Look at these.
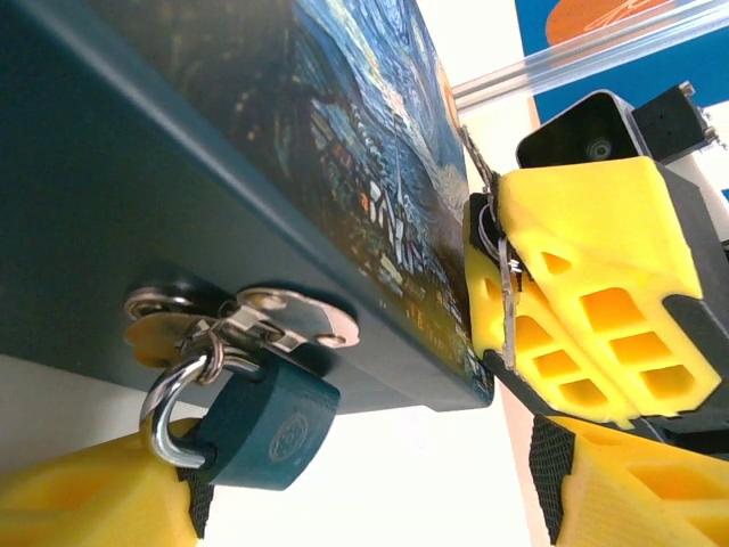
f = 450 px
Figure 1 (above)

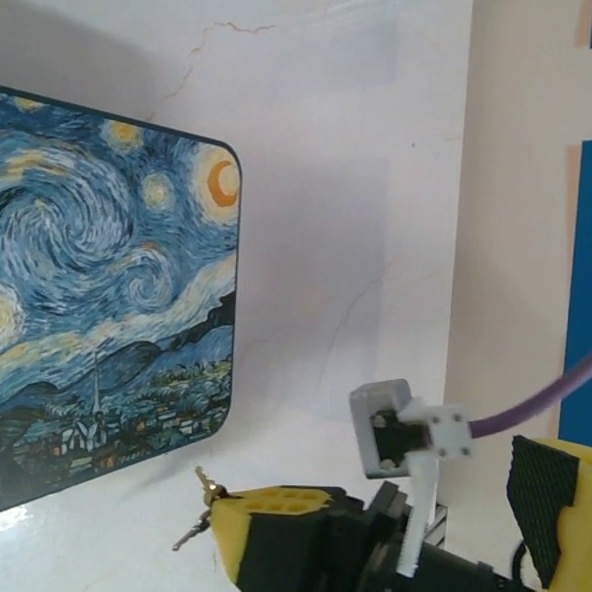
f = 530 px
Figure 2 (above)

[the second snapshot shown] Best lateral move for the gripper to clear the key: right.
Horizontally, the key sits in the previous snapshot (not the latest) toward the right.
